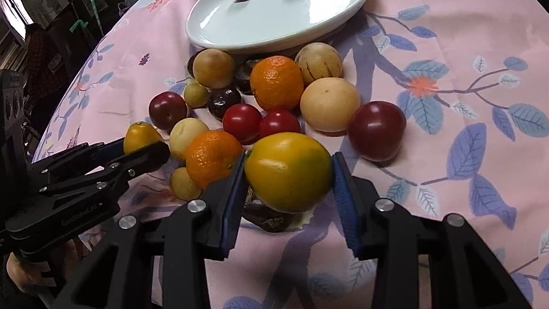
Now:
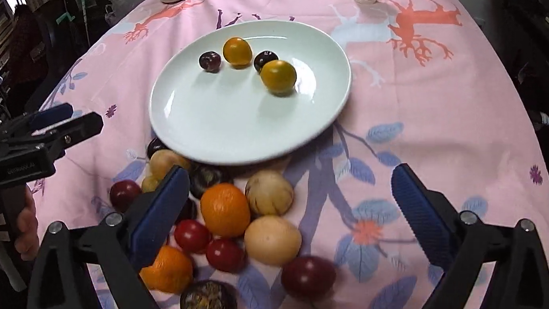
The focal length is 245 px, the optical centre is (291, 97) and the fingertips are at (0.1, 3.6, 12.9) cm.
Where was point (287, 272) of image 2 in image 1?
[353, 124]
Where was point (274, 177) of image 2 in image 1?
[321, 44]
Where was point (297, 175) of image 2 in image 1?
[342, 53]
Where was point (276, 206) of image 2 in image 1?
[329, 67]
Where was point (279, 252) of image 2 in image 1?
[340, 106]
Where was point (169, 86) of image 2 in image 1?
[203, 13]
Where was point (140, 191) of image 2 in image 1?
[183, 102]
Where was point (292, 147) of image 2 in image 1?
[333, 18]
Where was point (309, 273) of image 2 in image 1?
[376, 118]
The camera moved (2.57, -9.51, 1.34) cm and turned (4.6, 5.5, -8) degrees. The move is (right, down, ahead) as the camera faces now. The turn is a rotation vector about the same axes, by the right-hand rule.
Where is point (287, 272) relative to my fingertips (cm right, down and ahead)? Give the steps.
Same point in image 1: (353, 124)
Lens distortion: too large to triangulate
Depth by eye ≈ 14.6 cm
Right of the camera ≈ -0.3 cm
Down from the camera ≈ 12.7 cm
Offset = (right, down, depth) - fingertips = (-0.3, 12.7, 14.6) - (0.1, 3.6, 12.9) = (-0.4, 9.1, 1.7) cm
Is that point where the fingertips would close? no
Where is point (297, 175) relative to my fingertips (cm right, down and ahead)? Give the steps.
Same point in image 1: (342, 53)
Lens distortion: small
With the camera's turn undone = (342, 53) rotated by (-4.6, -5.5, 8) degrees = (322, 79)
Parallax in y = 79 - 175 = -96 px
Pixels from centre = 79 - 97 = -18 px
Depth = (focal length * move down - pixels from centre * move ahead) / parallax = (245 * (-9.51) - (-18) * 1.34) / (-96) = (-2329.95 - (-24.12)) / (-96) = -2305.83 / (-96) = 24.0 cm
Right of the camera ≈ 0.6 cm
Down from the camera ≈ 7.9 cm
Offset = (right, down, depth) - fingertips = (0.6, 7.9, 24.0) - (0.1, 3.6, 12.9) = (0.5, 4.3, 11.1) cm
Is that point where the fingertips would close? no
